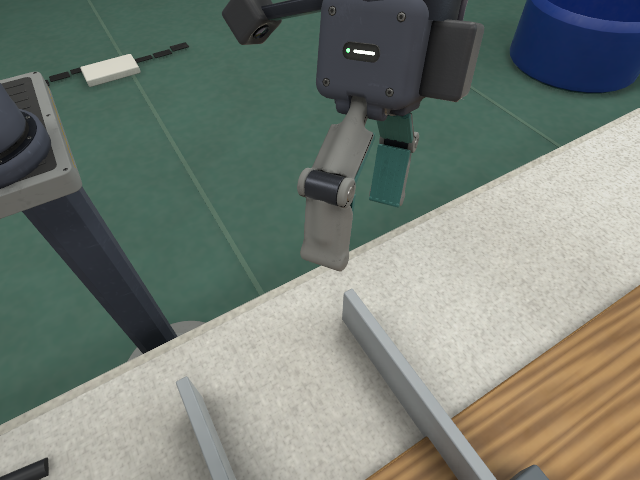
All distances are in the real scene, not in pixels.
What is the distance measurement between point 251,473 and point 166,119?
207.9 cm

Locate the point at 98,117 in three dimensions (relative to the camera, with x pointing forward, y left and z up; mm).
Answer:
(2208, 1177, 651)

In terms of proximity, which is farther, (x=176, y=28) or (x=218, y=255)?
(x=176, y=28)

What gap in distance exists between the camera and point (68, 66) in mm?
2536

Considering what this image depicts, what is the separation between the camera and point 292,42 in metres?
2.691

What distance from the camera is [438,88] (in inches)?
8.18

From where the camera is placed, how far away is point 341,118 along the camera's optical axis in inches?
85.77

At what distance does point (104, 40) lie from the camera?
273.6 centimetres

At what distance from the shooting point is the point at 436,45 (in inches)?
7.90

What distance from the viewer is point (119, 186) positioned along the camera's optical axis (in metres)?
1.880

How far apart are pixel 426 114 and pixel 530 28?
779 mm

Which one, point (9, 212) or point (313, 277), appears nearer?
point (9, 212)

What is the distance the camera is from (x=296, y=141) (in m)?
2.065

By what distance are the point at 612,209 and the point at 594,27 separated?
6.121ft

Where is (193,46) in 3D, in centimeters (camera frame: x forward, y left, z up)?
(267.3, 81.4, 124.4)

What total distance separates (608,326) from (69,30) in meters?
3.453

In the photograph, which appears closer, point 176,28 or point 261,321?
point 261,321

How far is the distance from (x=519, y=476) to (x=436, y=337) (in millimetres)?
184

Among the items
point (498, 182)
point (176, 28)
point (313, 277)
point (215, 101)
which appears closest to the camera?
point (313, 277)

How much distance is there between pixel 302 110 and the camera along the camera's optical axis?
7.305 ft

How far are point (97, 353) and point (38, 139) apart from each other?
3.650ft

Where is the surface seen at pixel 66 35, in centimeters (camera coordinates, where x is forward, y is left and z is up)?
(278.5, 169.9, 137.0)

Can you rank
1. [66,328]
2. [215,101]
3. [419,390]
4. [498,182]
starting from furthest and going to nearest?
[215,101]
[66,328]
[498,182]
[419,390]
